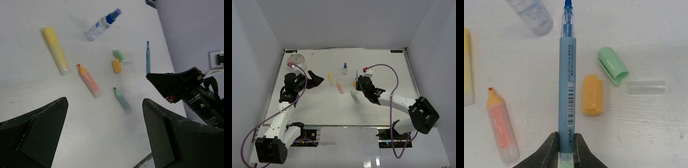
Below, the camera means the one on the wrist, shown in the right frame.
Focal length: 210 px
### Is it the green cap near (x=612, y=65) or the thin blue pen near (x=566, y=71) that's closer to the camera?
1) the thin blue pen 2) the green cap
1) the thin blue pen

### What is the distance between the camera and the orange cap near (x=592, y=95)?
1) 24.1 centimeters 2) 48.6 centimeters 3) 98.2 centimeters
1) 24.1 centimeters

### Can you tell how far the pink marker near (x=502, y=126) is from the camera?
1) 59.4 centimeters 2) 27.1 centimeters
2) 27.1 centimeters

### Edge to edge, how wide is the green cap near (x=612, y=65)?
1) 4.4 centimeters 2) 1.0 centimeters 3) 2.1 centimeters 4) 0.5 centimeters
3) 2.1 centimeters

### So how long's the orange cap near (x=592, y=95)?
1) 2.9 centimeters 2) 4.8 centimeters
2) 4.8 centimeters

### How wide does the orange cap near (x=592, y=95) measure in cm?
2.4 centimeters.

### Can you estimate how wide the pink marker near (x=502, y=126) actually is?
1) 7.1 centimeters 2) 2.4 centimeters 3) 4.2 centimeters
2) 2.4 centimeters

